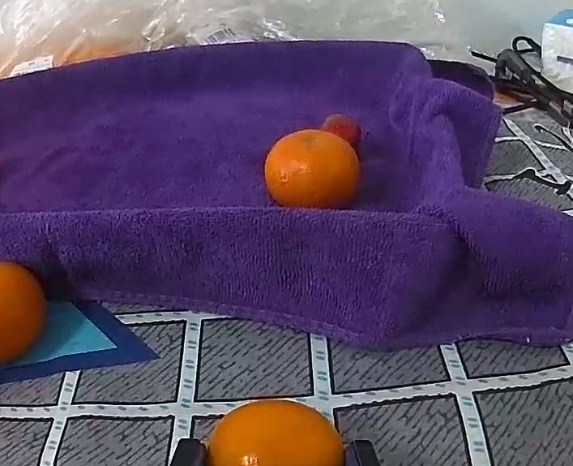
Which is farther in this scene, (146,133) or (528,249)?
(146,133)

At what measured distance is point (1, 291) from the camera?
15.5 cm

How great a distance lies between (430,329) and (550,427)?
5.0cm

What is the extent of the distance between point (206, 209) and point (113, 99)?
8.74 inches

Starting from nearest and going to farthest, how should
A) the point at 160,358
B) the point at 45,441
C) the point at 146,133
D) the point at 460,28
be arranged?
the point at 45,441, the point at 160,358, the point at 146,133, the point at 460,28

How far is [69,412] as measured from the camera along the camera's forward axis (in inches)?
5.64

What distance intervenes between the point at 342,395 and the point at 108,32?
1.289 ft

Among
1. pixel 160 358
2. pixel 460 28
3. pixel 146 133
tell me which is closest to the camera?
pixel 160 358

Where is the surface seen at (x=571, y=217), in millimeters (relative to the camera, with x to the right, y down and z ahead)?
(95, -9, 148)

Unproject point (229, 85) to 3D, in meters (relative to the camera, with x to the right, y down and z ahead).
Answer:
(-0.037, -0.101, 0.329)

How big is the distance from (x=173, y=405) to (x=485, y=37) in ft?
1.575

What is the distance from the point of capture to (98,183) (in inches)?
9.87

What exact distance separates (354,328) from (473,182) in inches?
3.72

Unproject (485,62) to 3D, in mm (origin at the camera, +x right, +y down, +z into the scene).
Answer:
(172, -155, 398)

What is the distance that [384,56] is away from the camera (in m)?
0.303

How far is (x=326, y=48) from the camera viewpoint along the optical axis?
313mm

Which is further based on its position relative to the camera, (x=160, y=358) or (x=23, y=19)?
(x=23, y=19)

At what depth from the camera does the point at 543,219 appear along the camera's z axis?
14.7 centimetres

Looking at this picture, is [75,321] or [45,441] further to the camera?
[75,321]

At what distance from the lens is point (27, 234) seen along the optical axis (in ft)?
0.559

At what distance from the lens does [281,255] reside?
157mm

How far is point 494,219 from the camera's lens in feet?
0.482

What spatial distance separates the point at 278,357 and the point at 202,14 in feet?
1.038
